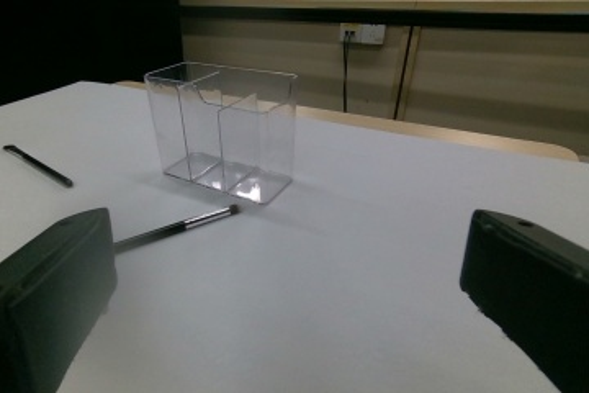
* **object width the organizer at (223,107) (cm):** 13.0
